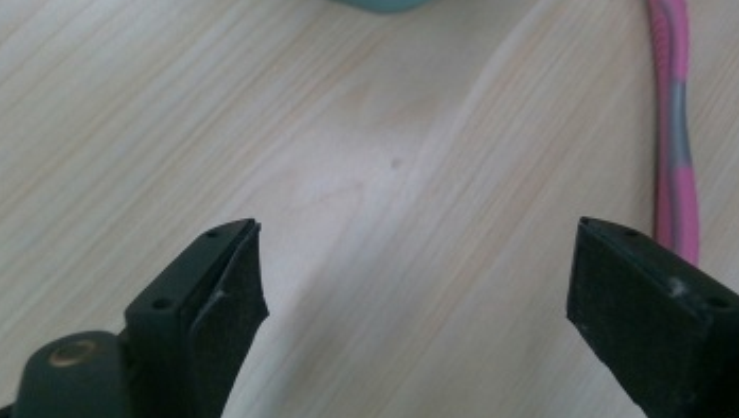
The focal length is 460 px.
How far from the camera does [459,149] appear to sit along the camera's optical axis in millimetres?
160

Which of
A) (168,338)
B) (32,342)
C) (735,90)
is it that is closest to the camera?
(168,338)

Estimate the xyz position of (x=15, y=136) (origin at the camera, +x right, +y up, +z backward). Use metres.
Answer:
(-0.121, 0.025, -0.158)

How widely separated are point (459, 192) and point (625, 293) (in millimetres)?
80

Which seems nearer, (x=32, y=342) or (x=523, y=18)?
(x=32, y=342)

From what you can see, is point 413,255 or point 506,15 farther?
point 506,15

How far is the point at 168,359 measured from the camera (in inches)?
2.61

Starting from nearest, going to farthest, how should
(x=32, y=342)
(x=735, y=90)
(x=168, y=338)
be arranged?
(x=168, y=338), (x=32, y=342), (x=735, y=90)

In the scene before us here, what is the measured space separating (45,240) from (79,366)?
0.365ft

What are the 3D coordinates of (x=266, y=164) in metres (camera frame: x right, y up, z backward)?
(-0.035, 0.015, -0.157)

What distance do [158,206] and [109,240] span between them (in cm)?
1.9

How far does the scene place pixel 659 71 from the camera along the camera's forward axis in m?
0.165

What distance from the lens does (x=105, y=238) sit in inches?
5.90

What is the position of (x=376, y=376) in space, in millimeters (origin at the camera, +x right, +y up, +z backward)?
(2, -52, -143)

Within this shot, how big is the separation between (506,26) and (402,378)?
0.432 ft

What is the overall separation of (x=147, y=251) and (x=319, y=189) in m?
0.059

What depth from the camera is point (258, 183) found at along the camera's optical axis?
0.511ft

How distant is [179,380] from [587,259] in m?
0.078

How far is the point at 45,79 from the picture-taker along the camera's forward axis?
163mm

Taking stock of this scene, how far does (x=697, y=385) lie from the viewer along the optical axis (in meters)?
0.067

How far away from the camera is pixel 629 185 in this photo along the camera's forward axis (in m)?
0.159

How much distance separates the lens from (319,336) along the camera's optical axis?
145 mm
